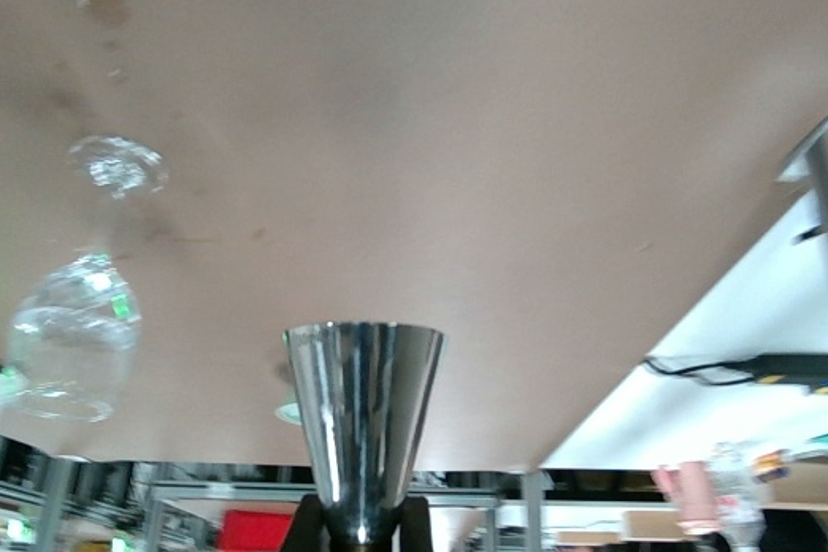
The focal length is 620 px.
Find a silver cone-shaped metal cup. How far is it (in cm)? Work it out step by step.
Position in the image: (362, 375)
Opposite edges: (364, 322), (364, 543)
Apparent size = 543 - 322 = 221 px
Physical size: about 5.2 cm
Distance = focal length * physical size / apparent size = 620 * 5.2 / 221 = 14.6 cm
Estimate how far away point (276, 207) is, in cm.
52.2
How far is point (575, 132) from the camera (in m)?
0.43
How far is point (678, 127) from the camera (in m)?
0.42
